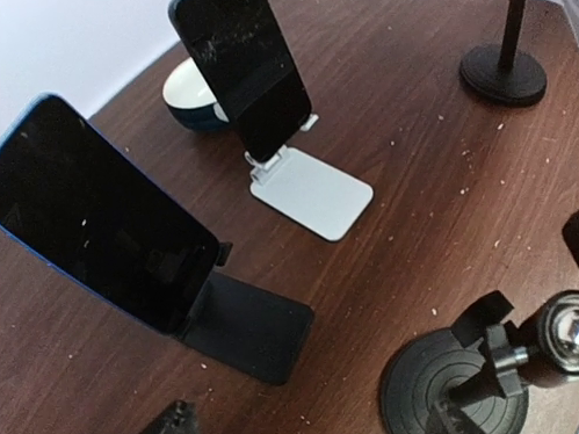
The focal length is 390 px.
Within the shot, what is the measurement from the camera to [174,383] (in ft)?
0.998

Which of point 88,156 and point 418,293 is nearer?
point 88,156

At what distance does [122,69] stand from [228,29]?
43.2 centimetres

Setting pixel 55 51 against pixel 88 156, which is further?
pixel 55 51

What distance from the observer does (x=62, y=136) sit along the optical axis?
0.567ft

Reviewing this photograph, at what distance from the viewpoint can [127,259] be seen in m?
0.203

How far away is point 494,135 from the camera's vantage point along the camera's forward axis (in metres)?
0.370

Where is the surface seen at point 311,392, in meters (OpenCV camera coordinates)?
(0.016, 0.135, 0.279)

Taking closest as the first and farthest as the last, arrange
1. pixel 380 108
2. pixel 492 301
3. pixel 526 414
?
pixel 492 301 → pixel 526 414 → pixel 380 108

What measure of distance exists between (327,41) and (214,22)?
12.86 inches

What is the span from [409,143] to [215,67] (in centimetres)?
22.5

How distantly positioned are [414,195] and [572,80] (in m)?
0.296

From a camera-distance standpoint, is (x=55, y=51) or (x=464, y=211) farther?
(x=55, y=51)

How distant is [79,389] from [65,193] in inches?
9.58

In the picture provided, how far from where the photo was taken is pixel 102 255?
192 millimetres

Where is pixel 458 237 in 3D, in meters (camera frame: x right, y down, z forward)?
(0.149, 0.018, 0.321)

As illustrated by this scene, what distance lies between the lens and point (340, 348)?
293 mm

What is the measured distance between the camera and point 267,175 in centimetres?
38.4

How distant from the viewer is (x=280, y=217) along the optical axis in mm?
370

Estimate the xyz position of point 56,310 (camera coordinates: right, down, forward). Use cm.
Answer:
(-25.7, 10.1, 36.9)

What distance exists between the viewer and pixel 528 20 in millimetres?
472

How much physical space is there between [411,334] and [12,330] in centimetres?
43.4

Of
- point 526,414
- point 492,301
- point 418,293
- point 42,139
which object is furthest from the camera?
point 418,293
